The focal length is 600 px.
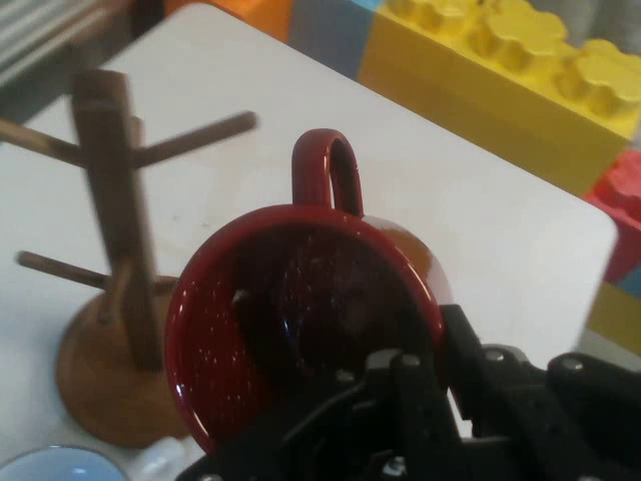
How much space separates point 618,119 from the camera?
36.73 inches

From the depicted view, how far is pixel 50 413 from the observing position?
1.588 feet

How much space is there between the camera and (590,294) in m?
0.646

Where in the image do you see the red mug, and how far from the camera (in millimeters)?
[300, 301], 240 millimeters

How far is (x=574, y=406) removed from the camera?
13.9 cm

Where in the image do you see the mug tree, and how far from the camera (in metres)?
(114, 220), 0.338 metres

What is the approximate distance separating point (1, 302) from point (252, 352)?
0.390 metres

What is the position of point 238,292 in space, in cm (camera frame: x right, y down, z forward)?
(-3.0, 1.9, 22.3)

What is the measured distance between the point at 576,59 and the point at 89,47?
0.721 m

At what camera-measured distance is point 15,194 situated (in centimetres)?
58.8

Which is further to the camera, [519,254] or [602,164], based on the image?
[602,164]

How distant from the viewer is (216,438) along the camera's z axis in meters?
0.193

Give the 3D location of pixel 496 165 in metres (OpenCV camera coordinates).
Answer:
(0.207, -0.088, 0.721)

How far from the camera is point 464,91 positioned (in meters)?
1.005

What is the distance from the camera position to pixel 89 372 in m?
0.498

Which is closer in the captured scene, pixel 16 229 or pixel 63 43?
pixel 16 229

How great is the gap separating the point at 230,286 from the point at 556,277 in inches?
20.33

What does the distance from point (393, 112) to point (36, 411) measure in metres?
0.499

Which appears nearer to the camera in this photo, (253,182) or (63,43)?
(253,182)
